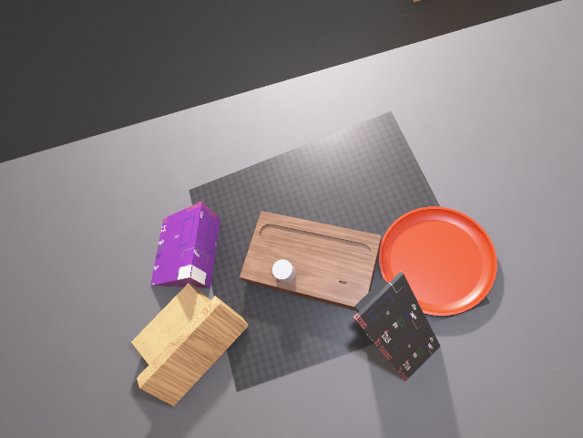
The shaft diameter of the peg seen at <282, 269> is 3 centimeters.
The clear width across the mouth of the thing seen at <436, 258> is 17 centimeters.
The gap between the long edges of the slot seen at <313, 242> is 3 centimeters.
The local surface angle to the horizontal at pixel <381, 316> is 67 degrees.
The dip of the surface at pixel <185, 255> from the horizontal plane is 36 degrees.
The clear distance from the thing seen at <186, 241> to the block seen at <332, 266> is 7 centimeters.
